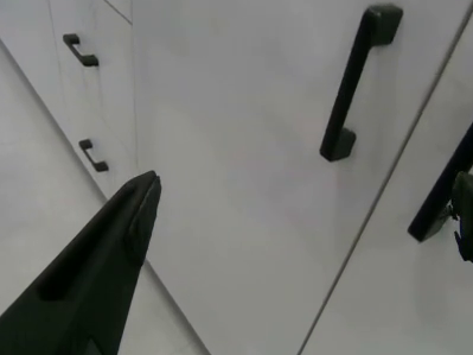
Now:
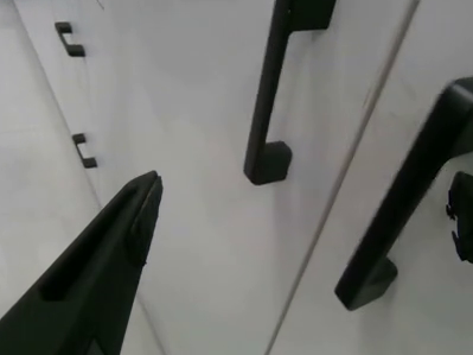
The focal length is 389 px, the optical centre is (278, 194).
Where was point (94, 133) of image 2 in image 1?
[102, 138]
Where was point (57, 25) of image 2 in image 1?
[65, 37]
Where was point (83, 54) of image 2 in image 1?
[97, 63]
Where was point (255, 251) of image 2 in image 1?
[317, 217]
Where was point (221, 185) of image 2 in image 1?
[279, 168]
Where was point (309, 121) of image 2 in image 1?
[374, 110]
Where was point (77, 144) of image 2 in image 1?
[85, 149]
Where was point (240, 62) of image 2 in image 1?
[306, 68]
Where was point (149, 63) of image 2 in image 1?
[194, 70]
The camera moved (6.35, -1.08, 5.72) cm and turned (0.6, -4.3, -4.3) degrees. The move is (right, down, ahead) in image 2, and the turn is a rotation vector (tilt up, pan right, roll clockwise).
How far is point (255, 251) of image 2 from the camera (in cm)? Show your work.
Same point in image 1: (317, 217)
Lens distortion: small
With the camera's turn undone = (317, 217) rotated by (-0.6, 4.3, 4.3) degrees = (345, 225)
Parallax in x = 345 − 255 = 90 px
Pixels from centre = 345 − 278 = 67 px
Depth = (focal length × move right − pixels from centre × move ahead) ÷ parallax = (389 × 6.35 − 67 × 5.72) ÷ 90 = (2470.15 − 383.24) ÷ 90 = 2086.91 ÷ 90 = 23.2 cm
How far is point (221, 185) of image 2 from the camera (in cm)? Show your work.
Same point in image 1: (279, 168)
Lens distortion: small
With the camera's turn undone = (279, 168) rotated by (-0.6, 4.3, 4.3) degrees = (310, 173)
Parallax in x = 310 − 221 = 89 px
Pixels from centre = 310 − 278 = 32 px
Depth = (focal length × move right − pixels from centre × move ahead) ÷ parallax = (389 × 6.35 − 32 × 5.72) ÷ 89 = (2470.15 − 183.04) ÷ 89 = 2287.11 ÷ 89 = 25.7 cm
